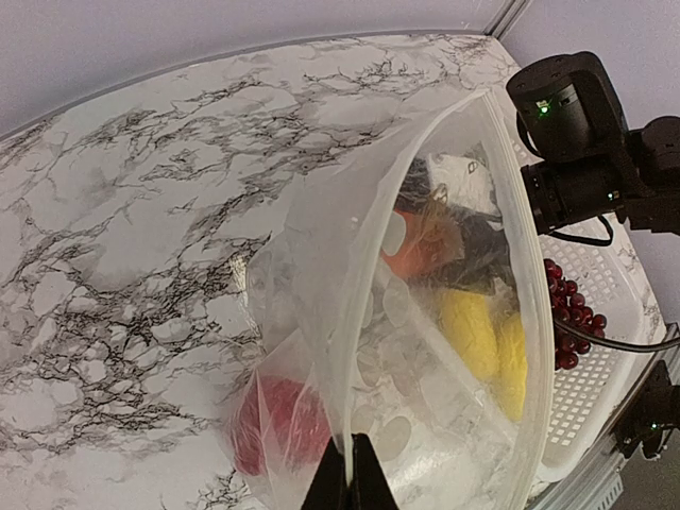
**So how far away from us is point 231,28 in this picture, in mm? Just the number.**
408

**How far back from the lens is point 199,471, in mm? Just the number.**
273

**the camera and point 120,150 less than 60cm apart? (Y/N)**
Y

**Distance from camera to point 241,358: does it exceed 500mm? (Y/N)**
N

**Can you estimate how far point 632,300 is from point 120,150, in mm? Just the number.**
636

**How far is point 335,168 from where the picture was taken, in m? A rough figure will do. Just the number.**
0.41

